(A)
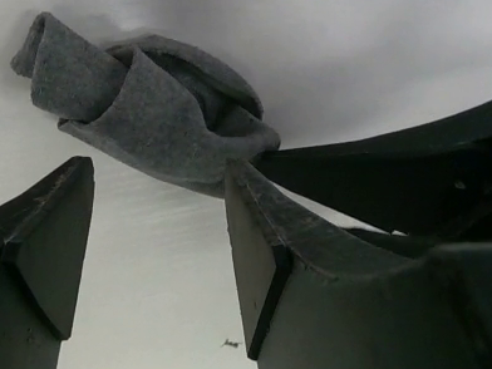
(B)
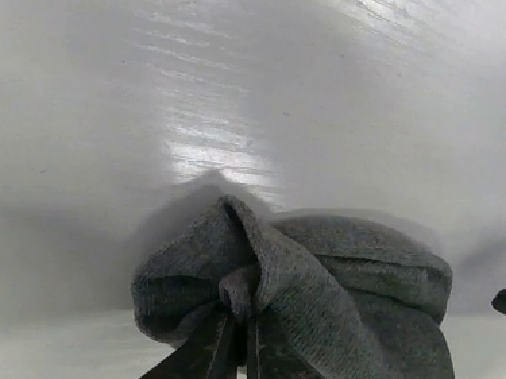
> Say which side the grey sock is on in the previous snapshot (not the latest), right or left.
Left.
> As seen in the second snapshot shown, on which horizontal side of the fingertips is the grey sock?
Right.
